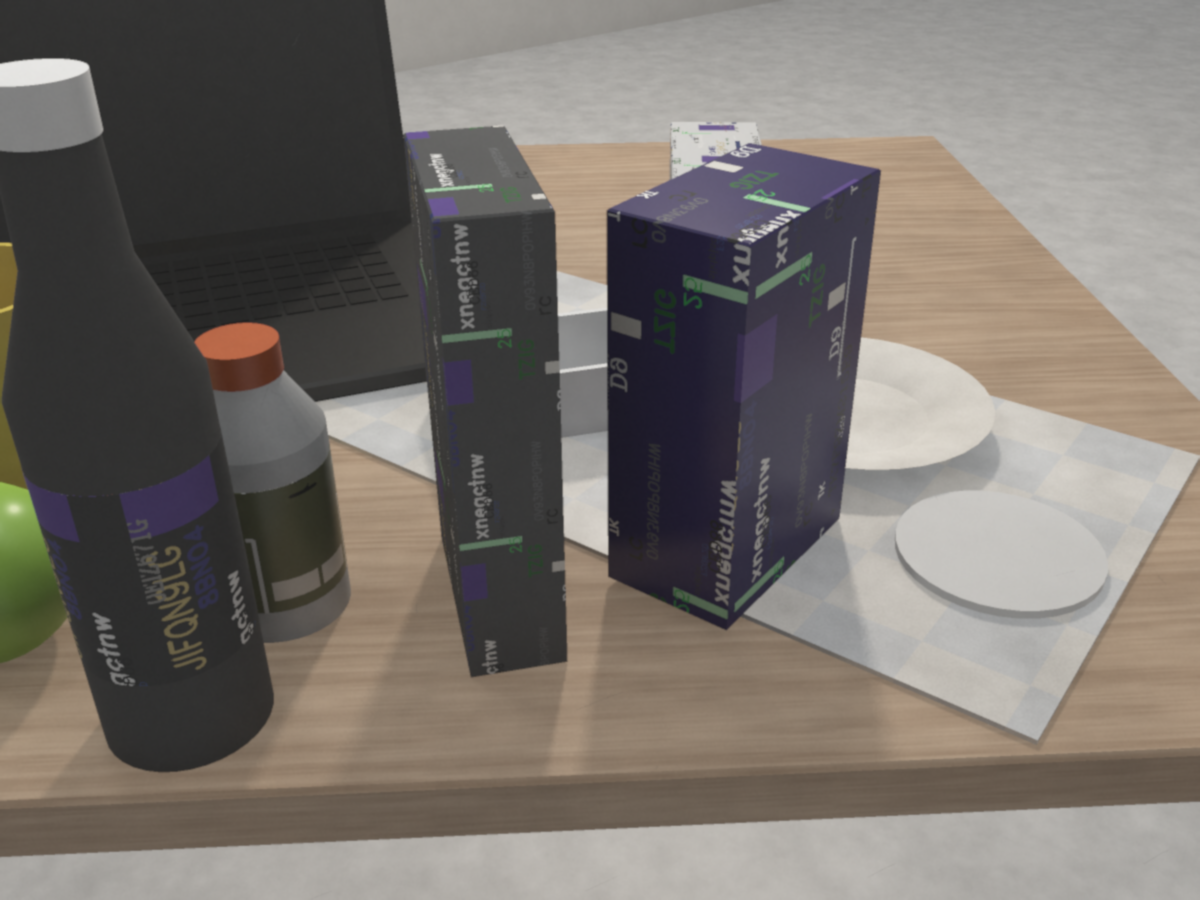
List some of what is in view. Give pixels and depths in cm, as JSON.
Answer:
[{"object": "bottle", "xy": [121, 446], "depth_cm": 34.4}]

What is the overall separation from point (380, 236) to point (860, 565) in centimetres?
44.4

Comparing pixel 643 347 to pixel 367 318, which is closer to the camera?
pixel 643 347

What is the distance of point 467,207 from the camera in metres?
0.36

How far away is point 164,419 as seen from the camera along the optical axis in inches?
13.73

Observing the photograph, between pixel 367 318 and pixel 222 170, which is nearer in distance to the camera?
pixel 367 318

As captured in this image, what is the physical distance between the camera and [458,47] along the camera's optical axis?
12.545ft

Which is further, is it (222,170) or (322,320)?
(222,170)

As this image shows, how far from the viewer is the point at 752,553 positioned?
46.4cm

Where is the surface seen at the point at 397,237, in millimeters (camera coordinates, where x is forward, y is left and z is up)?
(804, 138, 145)

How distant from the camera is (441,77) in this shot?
366.0cm

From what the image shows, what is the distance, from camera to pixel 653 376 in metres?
0.43

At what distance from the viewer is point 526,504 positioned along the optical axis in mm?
414

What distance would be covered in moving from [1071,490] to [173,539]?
0.40 m

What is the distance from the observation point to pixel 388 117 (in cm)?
80.5

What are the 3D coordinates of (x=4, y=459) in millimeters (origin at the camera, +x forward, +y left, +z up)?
(495, 250, -4)

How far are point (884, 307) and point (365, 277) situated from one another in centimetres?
32.6

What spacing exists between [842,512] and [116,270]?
0.33 metres
